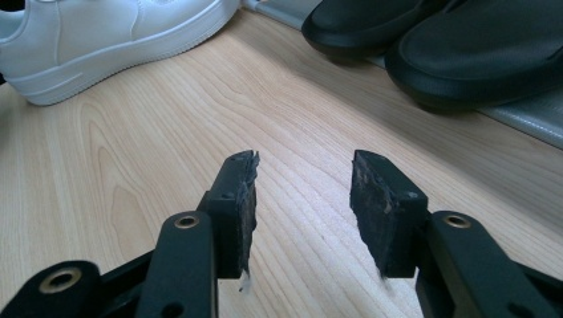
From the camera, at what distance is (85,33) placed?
295mm

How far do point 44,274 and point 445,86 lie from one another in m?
0.19

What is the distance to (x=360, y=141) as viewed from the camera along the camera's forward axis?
0.20 m

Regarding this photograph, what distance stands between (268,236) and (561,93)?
0.662 ft

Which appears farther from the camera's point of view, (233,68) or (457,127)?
(233,68)

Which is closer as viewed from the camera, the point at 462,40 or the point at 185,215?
the point at 185,215

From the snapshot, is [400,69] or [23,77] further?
[23,77]

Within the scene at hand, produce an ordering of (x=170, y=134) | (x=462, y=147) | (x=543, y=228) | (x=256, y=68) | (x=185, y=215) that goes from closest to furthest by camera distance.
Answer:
(x=185, y=215)
(x=543, y=228)
(x=462, y=147)
(x=170, y=134)
(x=256, y=68)

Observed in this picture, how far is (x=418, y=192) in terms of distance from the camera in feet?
0.24

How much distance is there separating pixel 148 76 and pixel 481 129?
12.52 inches

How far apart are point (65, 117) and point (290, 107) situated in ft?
0.83

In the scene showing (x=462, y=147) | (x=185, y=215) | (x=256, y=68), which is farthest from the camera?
(x=256, y=68)

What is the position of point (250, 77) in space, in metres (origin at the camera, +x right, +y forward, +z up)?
(-0.029, 0.274, 0.077)

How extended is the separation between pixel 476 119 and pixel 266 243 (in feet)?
0.51

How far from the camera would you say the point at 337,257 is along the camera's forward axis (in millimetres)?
156

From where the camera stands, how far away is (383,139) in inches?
7.69

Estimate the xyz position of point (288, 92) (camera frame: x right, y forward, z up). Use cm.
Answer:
(0.7, 24.8, 5.7)

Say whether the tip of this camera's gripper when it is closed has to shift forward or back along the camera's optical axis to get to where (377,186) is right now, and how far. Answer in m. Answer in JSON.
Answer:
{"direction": "back", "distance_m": 0.029}

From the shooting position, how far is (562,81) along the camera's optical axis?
6.43 inches

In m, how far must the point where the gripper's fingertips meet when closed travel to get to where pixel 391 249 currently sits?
0.04

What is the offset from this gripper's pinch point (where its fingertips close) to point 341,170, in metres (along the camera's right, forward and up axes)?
(0.031, 0.076, -0.001)

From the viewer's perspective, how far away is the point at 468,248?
0.200 feet

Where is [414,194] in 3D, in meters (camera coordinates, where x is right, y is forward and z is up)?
(0.035, 0.074, -0.009)

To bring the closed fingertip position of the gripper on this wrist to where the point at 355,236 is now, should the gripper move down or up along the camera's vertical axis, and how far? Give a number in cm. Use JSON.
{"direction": "down", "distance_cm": 3.7}

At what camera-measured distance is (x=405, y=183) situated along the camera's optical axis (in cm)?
8.0

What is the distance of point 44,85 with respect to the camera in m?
0.31

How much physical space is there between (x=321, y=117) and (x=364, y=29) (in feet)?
0.23
